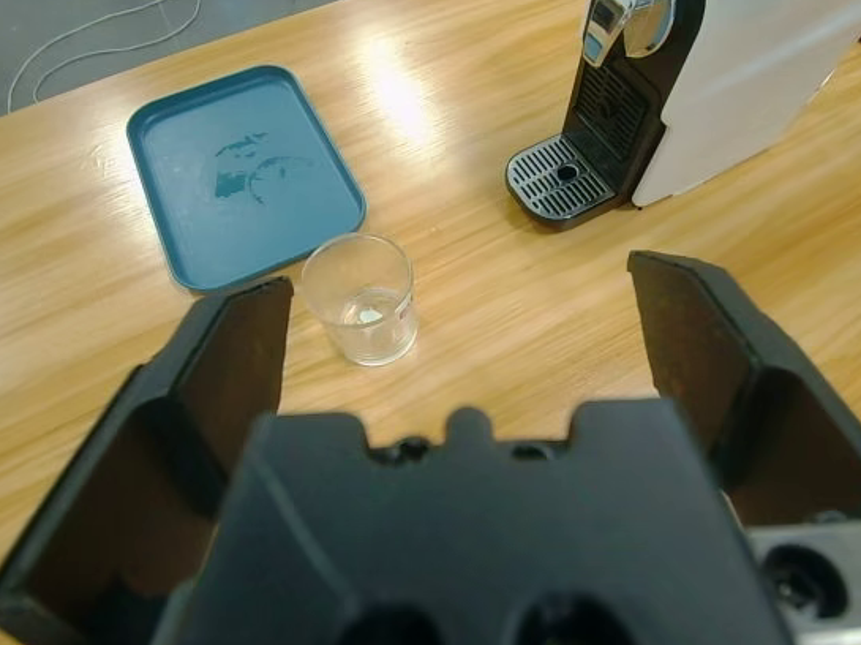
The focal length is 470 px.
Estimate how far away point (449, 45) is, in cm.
52.5
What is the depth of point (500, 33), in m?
0.534
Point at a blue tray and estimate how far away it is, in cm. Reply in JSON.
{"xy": [247, 181], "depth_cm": 43.9}
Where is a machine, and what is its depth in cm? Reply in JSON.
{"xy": [727, 7], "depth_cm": 26.3}
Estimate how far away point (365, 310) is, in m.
0.384
